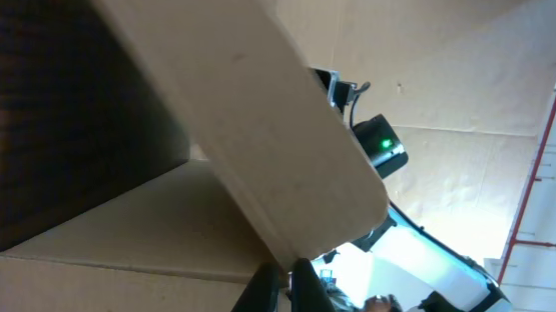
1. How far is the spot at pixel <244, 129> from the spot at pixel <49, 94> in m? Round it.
0.09
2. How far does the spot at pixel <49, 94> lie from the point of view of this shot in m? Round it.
0.13
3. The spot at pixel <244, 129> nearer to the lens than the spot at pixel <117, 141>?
yes
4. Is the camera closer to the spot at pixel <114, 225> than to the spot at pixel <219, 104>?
no
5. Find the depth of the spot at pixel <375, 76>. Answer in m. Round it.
0.92
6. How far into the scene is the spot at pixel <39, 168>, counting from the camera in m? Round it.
0.13
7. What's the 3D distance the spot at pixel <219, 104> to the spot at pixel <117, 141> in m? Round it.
0.11
